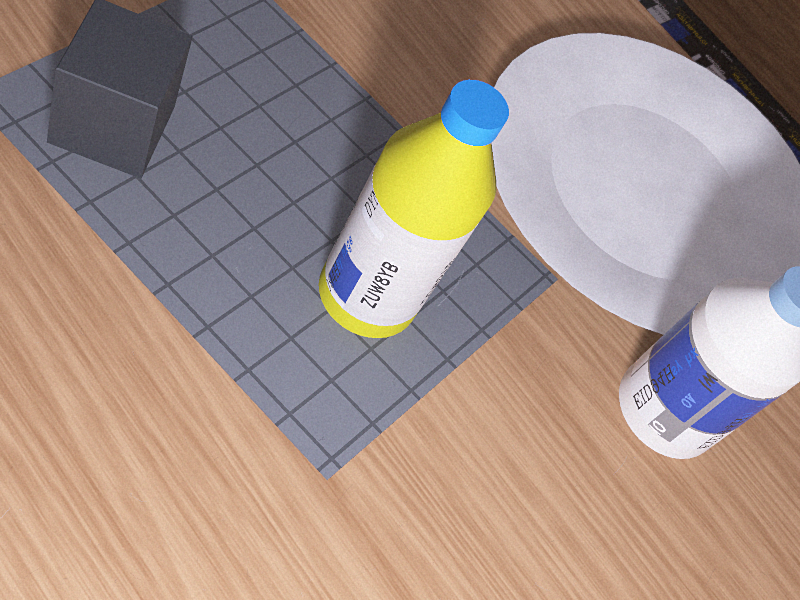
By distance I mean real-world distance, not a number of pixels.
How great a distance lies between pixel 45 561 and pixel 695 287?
449mm

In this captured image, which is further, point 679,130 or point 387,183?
point 679,130

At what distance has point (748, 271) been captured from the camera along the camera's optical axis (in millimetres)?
788

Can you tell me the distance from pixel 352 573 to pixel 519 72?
382 millimetres

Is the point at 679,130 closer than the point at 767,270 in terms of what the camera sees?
No

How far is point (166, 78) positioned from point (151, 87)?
0.037 ft

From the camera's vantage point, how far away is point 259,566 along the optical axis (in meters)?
0.578

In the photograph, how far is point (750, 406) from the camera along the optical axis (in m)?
0.639

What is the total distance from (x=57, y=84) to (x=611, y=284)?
0.358 metres

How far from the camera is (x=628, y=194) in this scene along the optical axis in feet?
2.605

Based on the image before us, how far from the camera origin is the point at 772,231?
2.670 ft

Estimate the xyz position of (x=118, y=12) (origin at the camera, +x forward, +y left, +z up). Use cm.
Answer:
(64.5, 15.9, 16.2)

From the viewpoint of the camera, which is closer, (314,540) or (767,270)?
(314,540)

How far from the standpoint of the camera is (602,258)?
75.1cm

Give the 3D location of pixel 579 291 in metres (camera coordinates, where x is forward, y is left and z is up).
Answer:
(0.715, -0.112, 0.005)

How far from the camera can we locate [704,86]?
0.864m

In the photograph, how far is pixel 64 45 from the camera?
27.82 inches

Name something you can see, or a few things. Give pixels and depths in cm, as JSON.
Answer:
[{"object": "plate", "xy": [643, 175], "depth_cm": 80.9}, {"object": "bottle", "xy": [415, 213], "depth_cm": 57.0}]
